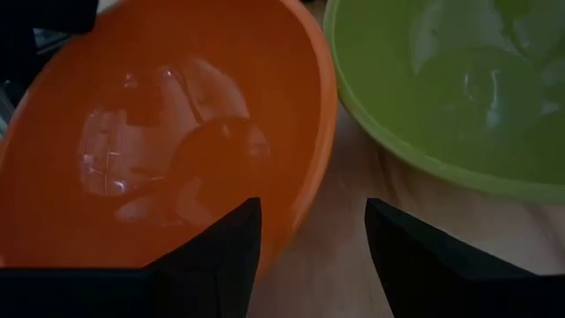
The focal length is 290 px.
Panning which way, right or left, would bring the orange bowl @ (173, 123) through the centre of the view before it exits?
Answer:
Left
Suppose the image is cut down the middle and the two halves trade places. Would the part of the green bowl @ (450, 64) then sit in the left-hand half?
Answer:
Yes
